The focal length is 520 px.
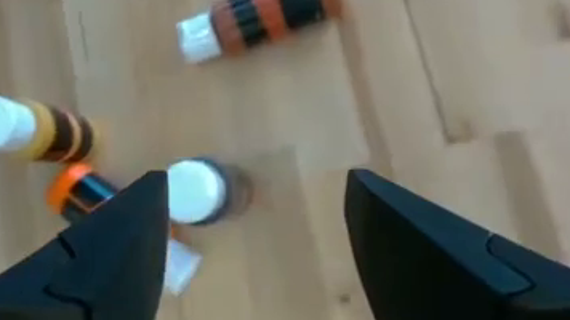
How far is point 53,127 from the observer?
27.0cm

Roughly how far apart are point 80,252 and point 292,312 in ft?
0.869

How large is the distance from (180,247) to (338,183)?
0.102 meters

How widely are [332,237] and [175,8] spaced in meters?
0.178

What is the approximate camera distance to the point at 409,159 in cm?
32.0

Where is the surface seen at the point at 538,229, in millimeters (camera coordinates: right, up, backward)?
(140, -38, -313)

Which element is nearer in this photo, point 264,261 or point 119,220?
point 119,220

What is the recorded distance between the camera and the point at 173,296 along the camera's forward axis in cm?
32.5

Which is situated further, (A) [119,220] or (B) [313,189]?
(B) [313,189]

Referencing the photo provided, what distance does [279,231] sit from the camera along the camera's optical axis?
323 millimetres

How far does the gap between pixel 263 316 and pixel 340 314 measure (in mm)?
45

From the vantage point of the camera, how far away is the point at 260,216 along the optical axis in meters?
0.324

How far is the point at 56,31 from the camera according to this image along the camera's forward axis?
340 millimetres

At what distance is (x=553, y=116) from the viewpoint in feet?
1.036

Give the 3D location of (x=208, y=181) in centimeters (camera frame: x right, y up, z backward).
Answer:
(-3.4, -0.9, -22.8)

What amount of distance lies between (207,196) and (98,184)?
112 millimetres

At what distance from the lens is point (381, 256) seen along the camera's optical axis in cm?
9.3

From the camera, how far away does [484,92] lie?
319 mm

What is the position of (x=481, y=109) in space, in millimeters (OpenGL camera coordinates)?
(113, 30, -319)

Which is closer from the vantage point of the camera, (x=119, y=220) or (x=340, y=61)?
(x=119, y=220)

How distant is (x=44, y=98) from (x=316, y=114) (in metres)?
0.184
